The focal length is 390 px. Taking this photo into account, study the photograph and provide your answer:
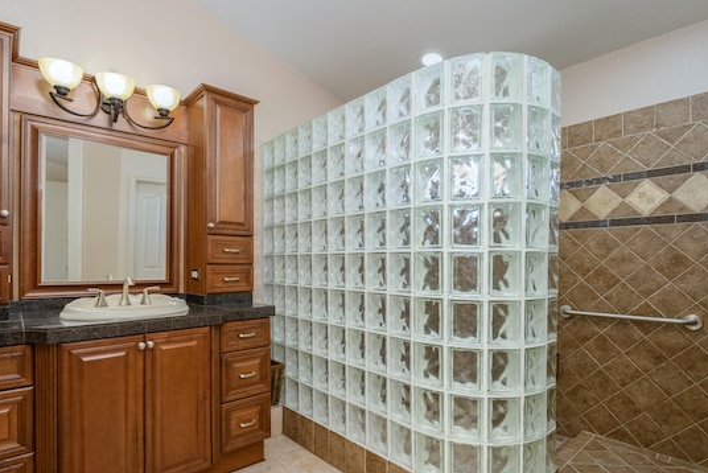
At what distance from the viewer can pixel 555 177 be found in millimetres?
1745

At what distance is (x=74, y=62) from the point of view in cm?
203

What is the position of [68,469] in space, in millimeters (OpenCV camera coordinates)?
(-1137, 927, 1464)

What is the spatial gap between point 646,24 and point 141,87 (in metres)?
2.76

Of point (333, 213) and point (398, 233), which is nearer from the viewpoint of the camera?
point (398, 233)

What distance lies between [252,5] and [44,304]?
205cm

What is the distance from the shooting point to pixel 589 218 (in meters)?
2.52

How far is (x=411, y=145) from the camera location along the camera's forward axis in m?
1.75

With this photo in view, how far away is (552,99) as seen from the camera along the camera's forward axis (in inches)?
67.4

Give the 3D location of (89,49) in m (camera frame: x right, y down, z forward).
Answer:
(-1.43, -1.01, 2.07)

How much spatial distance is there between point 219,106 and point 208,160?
0.33m

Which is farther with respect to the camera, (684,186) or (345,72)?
(345,72)

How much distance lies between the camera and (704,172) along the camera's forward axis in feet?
6.92

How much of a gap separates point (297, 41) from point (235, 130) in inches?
32.2

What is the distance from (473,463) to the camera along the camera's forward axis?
62.3 inches

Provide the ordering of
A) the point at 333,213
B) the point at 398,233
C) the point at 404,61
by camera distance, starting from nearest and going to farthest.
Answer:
the point at 398,233 → the point at 333,213 → the point at 404,61

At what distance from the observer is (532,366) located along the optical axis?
5.30 feet

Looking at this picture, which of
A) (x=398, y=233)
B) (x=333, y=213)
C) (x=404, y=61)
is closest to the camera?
(x=398, y=233)

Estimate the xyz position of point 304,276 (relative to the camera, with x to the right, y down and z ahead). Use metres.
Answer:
(-0.30, 0.25, 2.35)

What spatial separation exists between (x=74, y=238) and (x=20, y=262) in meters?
0.25

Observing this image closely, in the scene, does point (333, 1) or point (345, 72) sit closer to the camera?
point (333, 1)

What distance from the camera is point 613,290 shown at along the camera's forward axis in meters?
2.40

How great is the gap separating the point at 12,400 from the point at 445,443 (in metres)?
1.70
